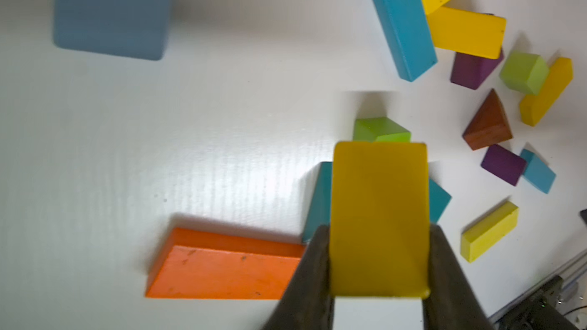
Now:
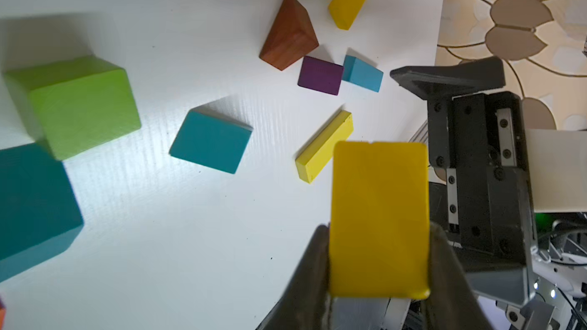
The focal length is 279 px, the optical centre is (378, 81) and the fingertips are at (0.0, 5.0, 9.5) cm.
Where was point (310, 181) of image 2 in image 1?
[471, 261]
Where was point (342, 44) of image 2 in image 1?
[522, 138]
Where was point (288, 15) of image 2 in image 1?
[492, 108]
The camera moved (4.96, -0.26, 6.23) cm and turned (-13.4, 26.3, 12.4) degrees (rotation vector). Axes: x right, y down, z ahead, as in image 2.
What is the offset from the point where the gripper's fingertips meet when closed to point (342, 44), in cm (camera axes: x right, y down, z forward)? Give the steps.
In image 1: (522, 138)
Lens distortion: small
Without the rotation = (522, 138) rotated by (13.4, -26.3, -12.4) degrees = (384, 53)
Parallax in x = 384 - 342 = 42 px
Pixels from centre = 384 - 378 = 6 px
Depth = (focal length * move right - pixels from centre * move ahead) / parallax = (279 * 4.96 - 6 * 6.23) / 42 = (1383.84 - 37.38) / 42 = 1346.46 / 42 = 32.1 cm
Right of the camera ~ -4.2 cm
Down from the camera ~ -4.0 cm
From the fingertips = (right, down, depth) - fingertips = (-4.2, -4.0, 32.1) - (0.0, 5.0, 9.5) = (-4.2, -9.0, 22.6) cm
Would the fingertips close on that exact spot? no
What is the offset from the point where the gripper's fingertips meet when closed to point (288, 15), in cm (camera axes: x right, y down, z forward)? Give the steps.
In image 1: (492, 108)
Lens distortion: small
Without the rotation = (492, 108) rotated by (13.4, -26.3, -12.4) degrees = (355, 32)
Parallax in x = 355 - 288 = 67 px
Pixels from centre = 355 - 378 = -23 px
Depth = (focal length * move right - pixels from centre * move ahead) / parallax = (279 * 4.96 - (-23) * 6.23) / 67 = (1383.84 - (-143.29)) / 67 = 1527.13 / 67 = 22.8 cm
Right of the camera ~ -7.4 cm
Down from the camera ~ -5.0 cm
From the fingertips = (right, down, depth) - fingertips = (-7.4, -5.0, 22.8) - (0.0, 5.0, 9.5) = (-7.4, -10.0, 13.3) cm
Would the fingertips close on that exact spot? no
